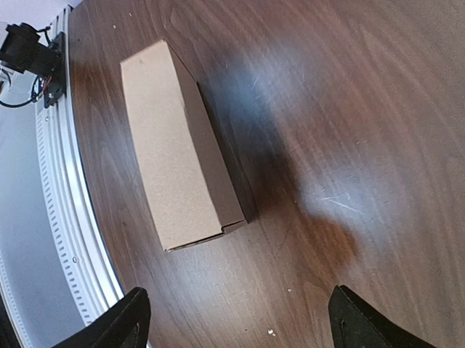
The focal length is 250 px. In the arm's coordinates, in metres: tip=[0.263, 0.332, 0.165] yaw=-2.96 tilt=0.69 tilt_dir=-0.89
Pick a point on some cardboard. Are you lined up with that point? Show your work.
Cardboard: at (191, 195)
Going straight down, the gripper lands at: (296, 251)
Offset right in the image ≈ -0.053 m
Offset up in the image ≈ 0.053 m
Image right, in the arm's axes = (cos(yaw), sin(yaw)) = (cos(-2.96), sin(-2.96)) = (-0.984, -0.181)
Image up, in the arm's axes = (-sin(yaw), cos(yaw)) = (0.181, -0.984)
Move = offset right * image right + offset up * image up = -0.053 * (-0.984, -0.181) + 0.053 * (0.181, -0.984) = (0.062, -0.043) m
Target = tip + move = (0.263, 0.332) + (0.062, -0.043) = (0.325, 0.289) m
Length of the move = sqrt(0.062^2 + (-0.043)^2) = 0.075 m
Lined up (within 0.02 m)? 0.075 >= 0.02, so no
